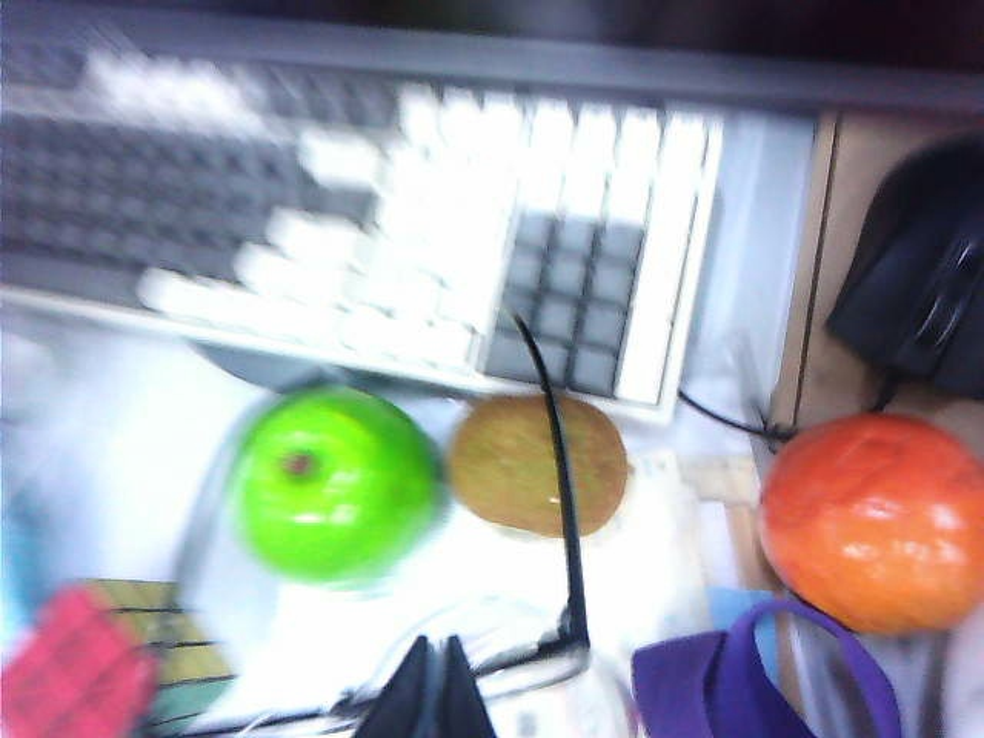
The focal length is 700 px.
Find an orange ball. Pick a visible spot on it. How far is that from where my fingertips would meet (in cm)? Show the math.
Where the fingertips would meet: at (435, 639), depth ≈ 9.6 cm
Orange ball: at (872, 498), depth ≈ 22.0 cm
Ahead = object depth - fingertip depth = 22.0 - 9.6 = 12.4 cm
Right of the fingertips ≈ 12.5 cm
Down from the fingertips ≈ 0.4 cm
Straight-line distance = √(ahead² + right² + down²) = √(12.4² + 12.5² + 0.4²) = 17.6 cm
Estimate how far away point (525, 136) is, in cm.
31.0
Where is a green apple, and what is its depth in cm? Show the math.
Location: (332, 480)
Edges: (231, 485), (437, 485)
Size in the image = 437 - 231 = 206 px
Actual size ≈ 7.7 cm
Distance = focal length · actual size / size in the image = 700 · 7.7 / 206 = 26.2 cm
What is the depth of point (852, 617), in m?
0.23
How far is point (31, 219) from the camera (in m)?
0.34
